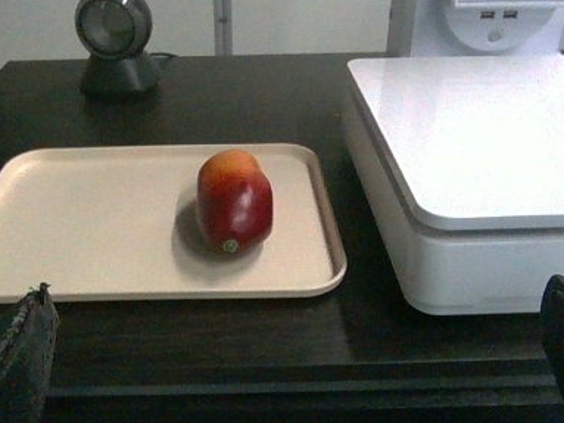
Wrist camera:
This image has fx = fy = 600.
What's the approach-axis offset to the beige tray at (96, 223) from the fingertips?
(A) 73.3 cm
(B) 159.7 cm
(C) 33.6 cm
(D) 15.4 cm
C
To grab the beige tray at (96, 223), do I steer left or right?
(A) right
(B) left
B
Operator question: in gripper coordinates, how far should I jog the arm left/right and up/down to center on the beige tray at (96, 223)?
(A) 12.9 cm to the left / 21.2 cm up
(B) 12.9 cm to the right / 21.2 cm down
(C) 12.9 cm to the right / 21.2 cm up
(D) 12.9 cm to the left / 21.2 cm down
D
